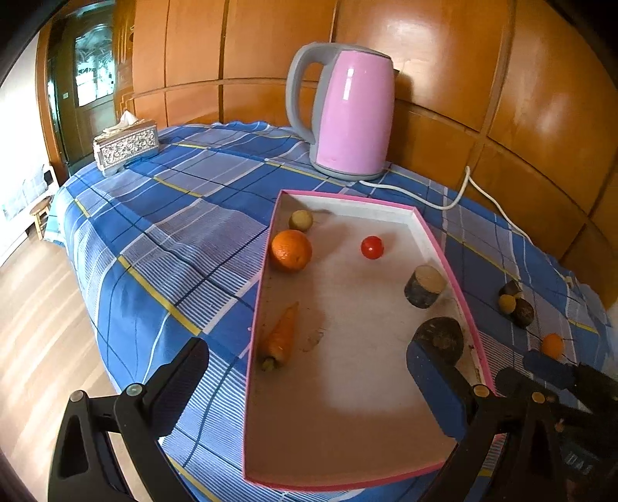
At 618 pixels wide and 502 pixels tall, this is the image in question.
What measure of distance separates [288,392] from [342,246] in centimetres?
16.8

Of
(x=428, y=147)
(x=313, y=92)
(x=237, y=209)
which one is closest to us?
(x=237, y=209)

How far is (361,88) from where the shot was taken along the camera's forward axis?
0.28 m

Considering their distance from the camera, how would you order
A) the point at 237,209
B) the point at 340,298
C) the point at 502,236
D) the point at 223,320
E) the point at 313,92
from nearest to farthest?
the point at 223,320
the point at 340,298
the point at 237,209
the point at 502,236
the point at 313,92

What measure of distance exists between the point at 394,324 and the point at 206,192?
32.2cm

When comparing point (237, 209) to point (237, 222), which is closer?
point (237, 222)

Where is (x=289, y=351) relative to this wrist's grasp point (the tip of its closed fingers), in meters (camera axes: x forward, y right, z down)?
(0.031, -0.012, 0.024)

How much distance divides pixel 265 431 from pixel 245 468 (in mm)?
39

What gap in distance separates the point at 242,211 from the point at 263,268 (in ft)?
0.47

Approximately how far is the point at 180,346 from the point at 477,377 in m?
0.25

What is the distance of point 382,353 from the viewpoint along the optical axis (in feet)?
0.59

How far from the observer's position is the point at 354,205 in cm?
29.9

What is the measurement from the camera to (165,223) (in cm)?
27.1

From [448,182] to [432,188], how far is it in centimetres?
8.8

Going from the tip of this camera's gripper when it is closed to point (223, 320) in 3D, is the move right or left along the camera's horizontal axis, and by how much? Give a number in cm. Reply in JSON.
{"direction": "left", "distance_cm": 6.9}

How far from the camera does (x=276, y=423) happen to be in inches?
5.32

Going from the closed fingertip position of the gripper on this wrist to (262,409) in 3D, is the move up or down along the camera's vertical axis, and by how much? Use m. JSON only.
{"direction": "down", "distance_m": 0.062}

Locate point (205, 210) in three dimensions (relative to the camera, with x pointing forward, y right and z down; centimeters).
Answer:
(29.9, -14.0, -8.1)

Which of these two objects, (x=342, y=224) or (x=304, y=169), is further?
(x=304, y=169)

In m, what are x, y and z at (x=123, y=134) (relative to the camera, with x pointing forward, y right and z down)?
(0.359, -0.427, -0.313)

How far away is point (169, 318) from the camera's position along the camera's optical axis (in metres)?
0.18

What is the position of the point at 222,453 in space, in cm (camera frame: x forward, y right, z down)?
(13.5, -6.6, 14.4)

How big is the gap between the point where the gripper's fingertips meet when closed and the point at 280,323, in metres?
0.05

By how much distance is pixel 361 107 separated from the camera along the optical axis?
0.30 m

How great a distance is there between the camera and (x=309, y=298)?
21.2cm

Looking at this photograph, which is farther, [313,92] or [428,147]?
[313,92]

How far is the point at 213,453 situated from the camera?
0.13m
